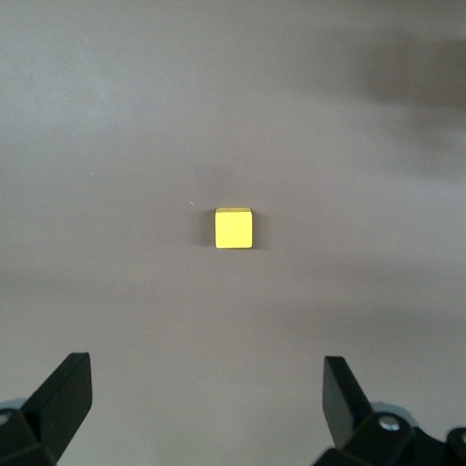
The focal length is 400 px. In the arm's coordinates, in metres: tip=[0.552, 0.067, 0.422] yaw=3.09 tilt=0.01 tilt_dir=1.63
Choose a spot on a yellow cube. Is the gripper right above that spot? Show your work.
Yellow cube: pixel (233, 222)
Where the gripper would land: (226, 230)
Error right in the picture ≈ 0.009 m
Error up in the picture ≈ 0.011 m
Picture right, in the arm's axes = (cos(yaw), sin(yaw)) = (cos(3.09), sin(3.09)) = (-0.999, 0.052)
Picture up, in the arm's axes = (-sin(yaw), cos(yaw)) = (-0.052, -0.999)
Move = error right × picture right + error up × picture up = 0.009 × (-0.999, 0.052) + 0.011 × (-0.052, -0.999) = (-0.010, -0.011) m
Goal = tip + move = (0.552, 0.067) + (-0.010, -0.011) = (0.542, 0.056) m
Length of the move = √((-0.010)² + (-0.011)²) = 0.015 m
Lined up (within 0.02 m)? 0.015 < 0.02, so yes
